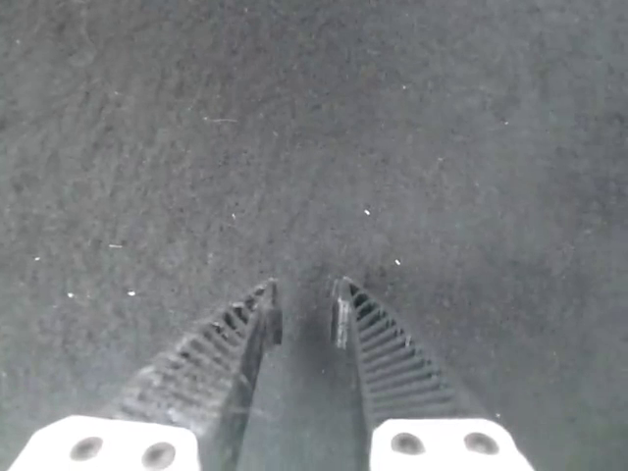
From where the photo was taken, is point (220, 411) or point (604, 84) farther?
point (604, 84)

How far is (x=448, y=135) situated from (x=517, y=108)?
0.076 ft

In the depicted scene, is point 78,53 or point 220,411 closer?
point 220,411

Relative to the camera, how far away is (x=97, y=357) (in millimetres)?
137

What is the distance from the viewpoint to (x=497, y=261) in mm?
137

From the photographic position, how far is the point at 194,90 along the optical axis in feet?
0.468

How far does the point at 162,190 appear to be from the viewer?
0.140 meters

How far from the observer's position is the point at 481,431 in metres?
0.077

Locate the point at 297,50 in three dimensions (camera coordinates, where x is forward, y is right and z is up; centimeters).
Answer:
(14.3, -0.3, 5.7)

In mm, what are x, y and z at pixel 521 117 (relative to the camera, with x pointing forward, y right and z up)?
(141, 67, 35)

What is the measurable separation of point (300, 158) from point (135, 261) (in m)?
0.060

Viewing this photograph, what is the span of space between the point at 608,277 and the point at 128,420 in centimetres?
13.8

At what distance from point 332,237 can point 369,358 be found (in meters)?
0.049

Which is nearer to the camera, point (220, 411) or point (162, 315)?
point (220, 411)

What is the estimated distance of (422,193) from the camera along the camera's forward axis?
0.139 metres

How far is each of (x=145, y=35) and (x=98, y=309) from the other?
8.8 centimetres

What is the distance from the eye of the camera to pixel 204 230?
0.139 meters

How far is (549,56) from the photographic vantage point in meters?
0.142

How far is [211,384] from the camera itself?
0.295 ft

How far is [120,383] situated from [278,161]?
0.273 feet

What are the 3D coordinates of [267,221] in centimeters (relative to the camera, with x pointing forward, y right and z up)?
(13.9, -1.3, 0.3)
